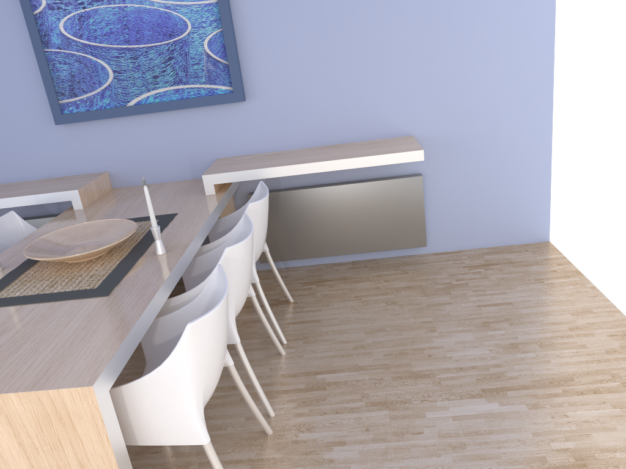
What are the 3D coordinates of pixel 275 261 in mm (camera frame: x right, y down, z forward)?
(-262, 186, 3783)

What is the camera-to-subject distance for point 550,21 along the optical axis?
10.7 feet

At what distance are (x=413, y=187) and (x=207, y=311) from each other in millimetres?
1936

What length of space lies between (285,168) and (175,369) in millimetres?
1740

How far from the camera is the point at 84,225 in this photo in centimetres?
269

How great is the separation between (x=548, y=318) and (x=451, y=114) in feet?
4.61

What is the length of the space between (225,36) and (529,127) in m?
1.99

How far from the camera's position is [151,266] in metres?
2.25

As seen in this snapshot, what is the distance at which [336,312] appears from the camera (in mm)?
3171

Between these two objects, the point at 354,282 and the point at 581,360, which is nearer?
the point at 581,360

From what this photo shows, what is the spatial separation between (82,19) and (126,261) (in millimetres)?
1803

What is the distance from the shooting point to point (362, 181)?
3.59m

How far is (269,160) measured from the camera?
334 cm

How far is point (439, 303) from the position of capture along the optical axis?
10.2 ft

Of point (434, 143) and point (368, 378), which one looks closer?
point (368, 378)

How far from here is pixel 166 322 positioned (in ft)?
6.82

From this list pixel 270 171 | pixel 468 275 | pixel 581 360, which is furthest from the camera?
pixel 468 275

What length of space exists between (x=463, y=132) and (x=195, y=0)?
72.5 inches

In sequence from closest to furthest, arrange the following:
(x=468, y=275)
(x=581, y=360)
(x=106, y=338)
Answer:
(x=106, y=338), (x=581, y=360), (x=468, y=275)

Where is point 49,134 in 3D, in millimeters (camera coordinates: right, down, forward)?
(-1753, -670, 3611)

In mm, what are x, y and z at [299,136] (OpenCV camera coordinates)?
(-86, -643, 3552)

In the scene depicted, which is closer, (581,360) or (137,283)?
(137,283)

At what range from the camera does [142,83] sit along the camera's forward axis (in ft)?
11.2
